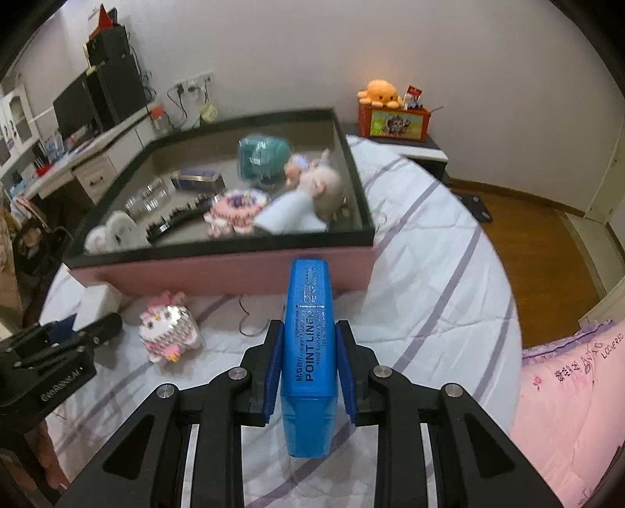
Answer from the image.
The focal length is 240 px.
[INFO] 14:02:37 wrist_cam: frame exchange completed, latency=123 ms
[request] The highlighter at (309, 352) and the spot at (154, 135): which one is nearer to the camera?
[reply] the highlighter at (309, 352)
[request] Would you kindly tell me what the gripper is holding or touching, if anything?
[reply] The gripper is holding a blue highlighter upright between its two jaws.
[request] Tell me the distance between the highlighter at (309, 352) and the spot at (496, 333). Round it.
[reply] 6 in
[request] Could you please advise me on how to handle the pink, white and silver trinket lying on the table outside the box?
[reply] Grip it gently around its middle.
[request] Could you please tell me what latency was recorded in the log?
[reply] 123 ms
[request] Does the spot at (368, 277) appear closer to the camera than the spot at (155, 120) in this picture? True or false?
[reply] true
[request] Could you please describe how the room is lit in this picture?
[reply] Fairly bright, soft indoor light.
